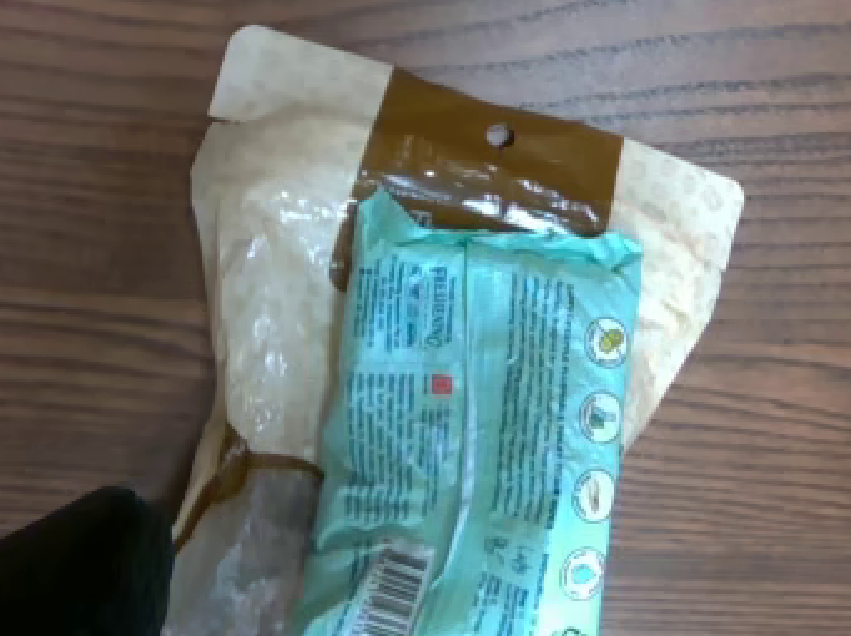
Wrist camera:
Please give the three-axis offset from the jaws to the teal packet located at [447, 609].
2.3 cm left; 9.3 cm down; 6.7 cm forward.
